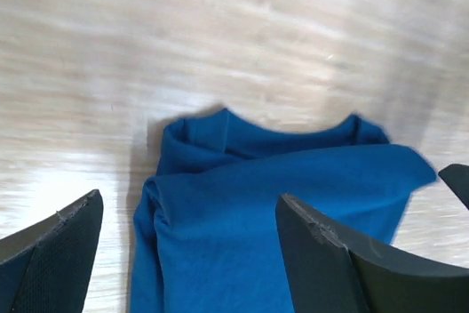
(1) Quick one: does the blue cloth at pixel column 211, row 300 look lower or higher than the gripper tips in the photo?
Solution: lower
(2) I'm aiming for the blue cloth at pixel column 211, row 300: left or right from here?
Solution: right
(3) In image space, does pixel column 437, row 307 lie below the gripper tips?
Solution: yes
